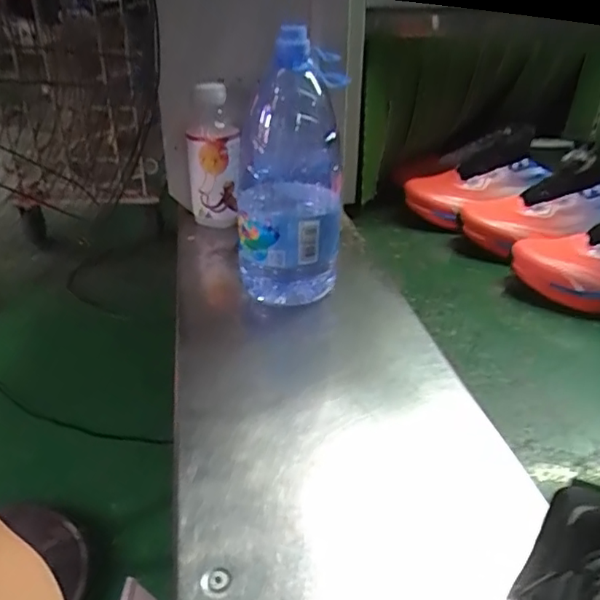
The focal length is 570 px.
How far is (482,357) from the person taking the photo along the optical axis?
0.556 m

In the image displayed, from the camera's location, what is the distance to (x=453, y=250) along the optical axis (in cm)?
77.3

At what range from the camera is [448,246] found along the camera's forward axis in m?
0.782

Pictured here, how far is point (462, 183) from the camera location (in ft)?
2.693

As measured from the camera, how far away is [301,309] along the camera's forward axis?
1.944ft

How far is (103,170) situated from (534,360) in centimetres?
190.7

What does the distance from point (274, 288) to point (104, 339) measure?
1.407 m

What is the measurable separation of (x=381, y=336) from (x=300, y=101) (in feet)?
0.809

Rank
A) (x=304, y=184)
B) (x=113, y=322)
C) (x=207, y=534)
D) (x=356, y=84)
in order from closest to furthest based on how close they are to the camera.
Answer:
(x=207, y=534) < (x=304, y=184) < (x=356, y=84) < (x=113, y=322)

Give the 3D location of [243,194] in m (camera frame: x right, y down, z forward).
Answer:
(-0.054, -0.102, 0.550)

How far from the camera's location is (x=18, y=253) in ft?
6.554

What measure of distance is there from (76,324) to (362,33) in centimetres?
149.1

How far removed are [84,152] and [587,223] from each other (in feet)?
6.255

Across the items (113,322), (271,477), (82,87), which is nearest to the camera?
(271,477)

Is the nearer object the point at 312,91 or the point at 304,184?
the point at 312,91

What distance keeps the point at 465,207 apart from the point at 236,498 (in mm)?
567

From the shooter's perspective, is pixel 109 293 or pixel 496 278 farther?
pixel 109 293

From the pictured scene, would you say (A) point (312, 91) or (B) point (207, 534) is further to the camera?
(A) point (312, 91)

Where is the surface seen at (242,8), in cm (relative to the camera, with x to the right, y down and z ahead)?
(-7.1, -35.9, 70.6)

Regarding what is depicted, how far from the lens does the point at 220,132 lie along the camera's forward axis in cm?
69.5

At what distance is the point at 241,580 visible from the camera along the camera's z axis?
0.328m

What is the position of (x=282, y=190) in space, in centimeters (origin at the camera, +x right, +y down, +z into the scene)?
(-1.8, -11.8, 61.8)

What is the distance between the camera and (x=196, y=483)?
38.7 cm
